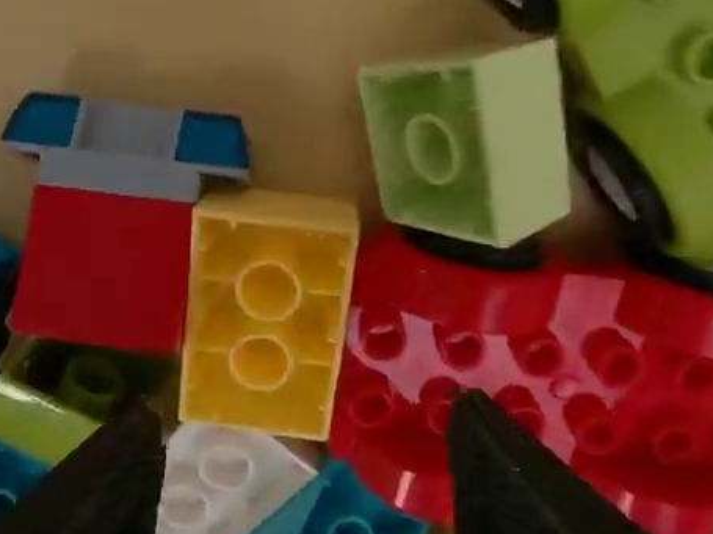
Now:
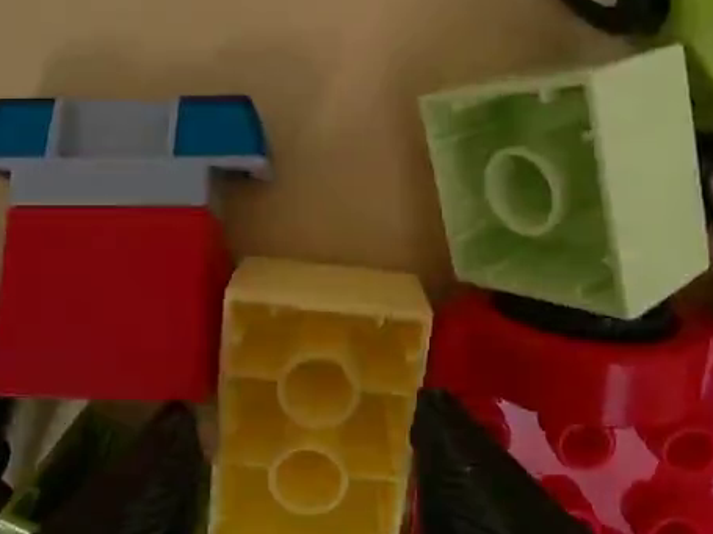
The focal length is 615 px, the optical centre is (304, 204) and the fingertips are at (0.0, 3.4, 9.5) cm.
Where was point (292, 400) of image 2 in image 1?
[247, 298]
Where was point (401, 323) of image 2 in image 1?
[335, 236]
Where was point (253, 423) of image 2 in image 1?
[215, 318]
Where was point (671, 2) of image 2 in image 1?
[559, 9]
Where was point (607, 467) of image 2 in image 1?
[480, 367]
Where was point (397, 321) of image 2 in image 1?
[331, 235]
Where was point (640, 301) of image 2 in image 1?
[510, 237]
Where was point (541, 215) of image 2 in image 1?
[445, 169]
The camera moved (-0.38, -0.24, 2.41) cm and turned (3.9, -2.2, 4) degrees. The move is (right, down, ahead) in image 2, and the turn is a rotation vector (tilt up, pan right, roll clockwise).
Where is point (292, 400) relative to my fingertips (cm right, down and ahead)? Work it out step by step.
Match in image 1: (247, 298)
Lens distortion: small
Without the rotation = (247, 298) rotated by (-3.9, 2.2, -4) degrees = (278, 344)
Disparity in y = 344 − 400 = -56 px
Pixels from centre = 344 − 204 = 140 px
Depth = (focal length × move down − pixels from centre × move ahead) / disparity = (615 × (-0.24) − 140 × 2.41) / (-56) = (-147.6 − 337.4) / (-56) = -485 / (-56) = 8.7 cm
Right of the camera = (x − centre x) × depth / focal length = (292 − 304) × 8.7 / 615 = -0.2 cm
Down from the camera = (y − centre y) × depth / focal length = (400 − 204) × 8.7 / 615 = 2.8 cm
From the fingertips = (right, down, depth) − fingertips = (-0.2, 2.8, 8.7) − (0.0, 3.4, 9.5) = (-0.2, -0.6, -0.8) cm
Between the fingers? yes
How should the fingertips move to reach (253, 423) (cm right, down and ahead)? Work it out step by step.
Match in image 1: (215, 318)
Lens distortion: small
Without the rotation = (215, 318) rotated by (-3.9, 2.2, -4) degrees = (248, 366)
Disparity in y = 366 − 423 = -57 px
Pixels from centre = 366 − 204 = 162 px
Depth = (focal length × move down − pixels from centre × move ahead) / disparity = (615 × (-0.24) − 162 × 2.41) / (-57) = (-147.6 − 390.42) / (-57) = -538.02 / (-57) = 9.4 cm
Right of the camera = (x − centre x) × depth / focal length = (253 − 304) × 9.4 / 615 = -0.8 cm
Down from the camera = (y − centre y) × depth / focal length = (423 − 204) × 9.4 / 615 = 3.3 cm
From the fingertips = (right, down, depth) − fingertips = (-0.8, 3.3, 9.4) − (0.0, 3.4, 9.5) = (-0.8, -0.1, -0.1) cm
Between the fingers? yes
